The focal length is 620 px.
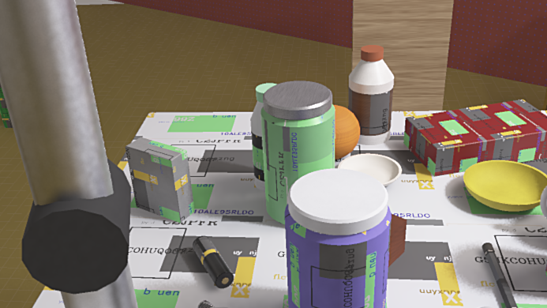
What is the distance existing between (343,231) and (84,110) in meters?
0.215

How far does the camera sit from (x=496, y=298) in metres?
0.606

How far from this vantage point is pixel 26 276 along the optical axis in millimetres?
2109

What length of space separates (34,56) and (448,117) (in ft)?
2.072

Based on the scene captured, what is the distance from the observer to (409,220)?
72.3cm

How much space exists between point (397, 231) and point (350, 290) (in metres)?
0.157

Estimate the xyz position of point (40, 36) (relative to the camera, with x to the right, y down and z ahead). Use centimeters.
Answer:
(-13.2, -6.7, 34.8)

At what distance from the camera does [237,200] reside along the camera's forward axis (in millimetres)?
774

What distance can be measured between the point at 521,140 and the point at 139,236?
496mm

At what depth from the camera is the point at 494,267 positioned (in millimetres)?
631

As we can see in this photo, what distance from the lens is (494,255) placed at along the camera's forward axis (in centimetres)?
64.7

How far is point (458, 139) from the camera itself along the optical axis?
802 mm

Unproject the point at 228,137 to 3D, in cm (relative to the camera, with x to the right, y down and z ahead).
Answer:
(-6.8, -2.5, 92.7)

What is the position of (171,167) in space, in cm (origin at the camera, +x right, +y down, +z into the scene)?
(-11.6, 1.5, 69.8)

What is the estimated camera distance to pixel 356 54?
6.756 feet

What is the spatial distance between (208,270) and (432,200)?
0.294m

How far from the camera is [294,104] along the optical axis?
651 millimetres

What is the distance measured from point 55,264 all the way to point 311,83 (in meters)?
0.379
